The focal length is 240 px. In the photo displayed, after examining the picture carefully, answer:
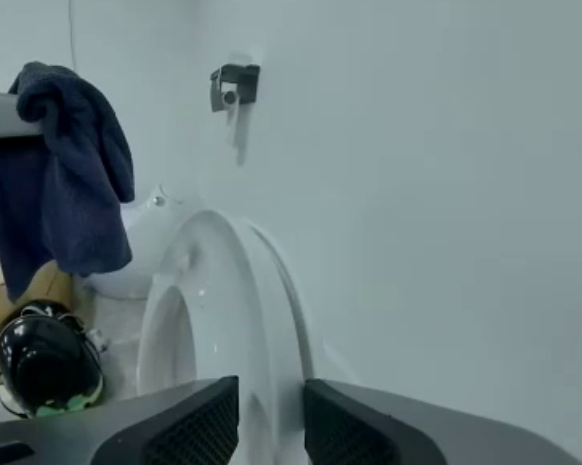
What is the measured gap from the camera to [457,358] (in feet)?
0.881

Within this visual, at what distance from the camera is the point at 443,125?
28.0 cm

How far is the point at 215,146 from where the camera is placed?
1.002 meters

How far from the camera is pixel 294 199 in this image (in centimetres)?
57.2

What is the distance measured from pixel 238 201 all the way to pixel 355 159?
1.735 feet

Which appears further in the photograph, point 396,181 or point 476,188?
point 396,181

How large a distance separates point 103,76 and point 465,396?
2.055 metres

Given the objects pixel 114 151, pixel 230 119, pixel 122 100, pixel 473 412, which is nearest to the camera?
pixel 114 151

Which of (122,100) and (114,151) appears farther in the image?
(122,100)

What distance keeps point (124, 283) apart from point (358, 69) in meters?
1.316

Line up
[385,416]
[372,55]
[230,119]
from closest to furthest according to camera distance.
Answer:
[385,416] < [372,55] < [230,119]

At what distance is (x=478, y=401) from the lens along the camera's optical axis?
234mm

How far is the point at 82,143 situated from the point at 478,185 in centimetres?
37.2

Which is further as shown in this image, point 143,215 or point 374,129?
point 143,215

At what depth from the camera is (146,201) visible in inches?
41.97

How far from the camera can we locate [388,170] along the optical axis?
1.171ft

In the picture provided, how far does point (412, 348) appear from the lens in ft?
1.078

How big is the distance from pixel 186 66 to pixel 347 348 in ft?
5.979

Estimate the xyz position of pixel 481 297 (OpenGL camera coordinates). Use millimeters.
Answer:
(235, -73, -250)

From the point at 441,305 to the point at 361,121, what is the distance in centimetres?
31.2

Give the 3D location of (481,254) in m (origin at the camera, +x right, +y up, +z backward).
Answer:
(0.230, -0.020, -0.252)

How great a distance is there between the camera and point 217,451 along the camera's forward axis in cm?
7.7

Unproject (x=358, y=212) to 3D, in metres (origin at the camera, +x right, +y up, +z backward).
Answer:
(0.116, 0.035, -0.414)
